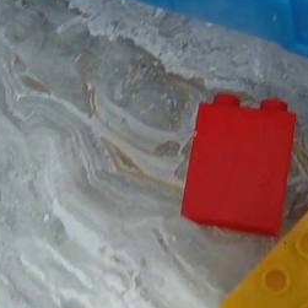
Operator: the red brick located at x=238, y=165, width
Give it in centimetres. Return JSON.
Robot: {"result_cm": 3.2}
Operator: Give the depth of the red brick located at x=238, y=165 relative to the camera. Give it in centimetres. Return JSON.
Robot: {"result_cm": 15.1}
